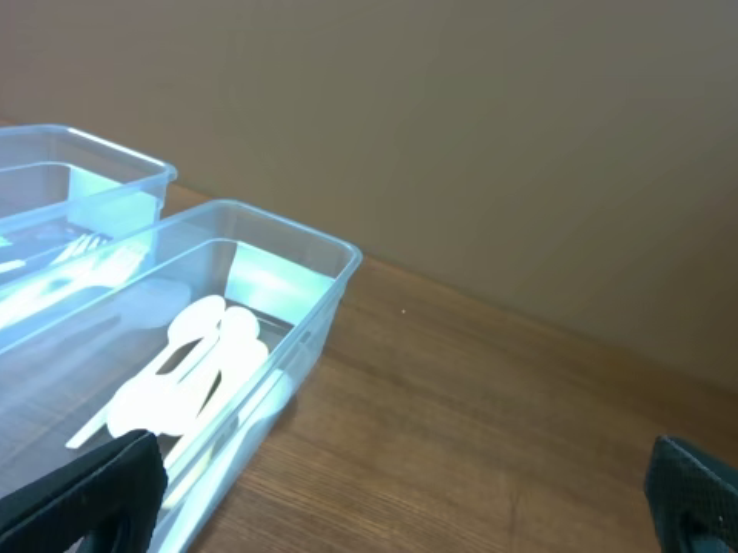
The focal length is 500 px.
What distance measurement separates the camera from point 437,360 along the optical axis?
0.47 meters

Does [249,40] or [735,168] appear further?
[249,40]

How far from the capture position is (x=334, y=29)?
1.804ft

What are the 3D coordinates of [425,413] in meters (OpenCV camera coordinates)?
(0.046, 0.110, 0.397)

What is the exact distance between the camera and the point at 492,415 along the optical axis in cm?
41.9

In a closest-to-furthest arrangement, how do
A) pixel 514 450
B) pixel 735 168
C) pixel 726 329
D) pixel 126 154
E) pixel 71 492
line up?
pixel 71 492
pixel 514 450
pixel 126 154
pixel 735 168
pixel 726 329

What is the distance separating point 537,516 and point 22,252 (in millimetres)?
453

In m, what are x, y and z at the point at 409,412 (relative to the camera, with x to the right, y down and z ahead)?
(0.033, 0.108, 0.394)

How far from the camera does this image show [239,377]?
0.36m

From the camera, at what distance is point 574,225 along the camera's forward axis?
0.56m

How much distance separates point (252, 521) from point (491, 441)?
7.70 inches

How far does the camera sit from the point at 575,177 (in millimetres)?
540

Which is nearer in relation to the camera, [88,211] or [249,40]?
[88,211]

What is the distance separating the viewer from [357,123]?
1.920 feet

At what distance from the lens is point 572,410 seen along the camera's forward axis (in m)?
0.46

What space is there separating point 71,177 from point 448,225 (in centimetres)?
39.1

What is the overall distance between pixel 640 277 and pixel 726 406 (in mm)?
180

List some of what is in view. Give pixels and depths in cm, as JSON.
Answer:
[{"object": "spoon container", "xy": [302, 263], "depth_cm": 41.4}, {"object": "spoons", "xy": [180, 369], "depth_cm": 35.2}]
